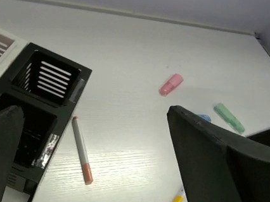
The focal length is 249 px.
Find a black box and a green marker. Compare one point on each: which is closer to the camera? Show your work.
Black box: at (42, 101), depth ≈ 32.0 cm
Green marker: at (228, 117), depth ≈ 59.2 cm
Depths: 32.0 < 59.2
Closer to the camera: black box
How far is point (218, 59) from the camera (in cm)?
74.7
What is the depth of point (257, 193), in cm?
6.5
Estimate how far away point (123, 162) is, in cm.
45.0
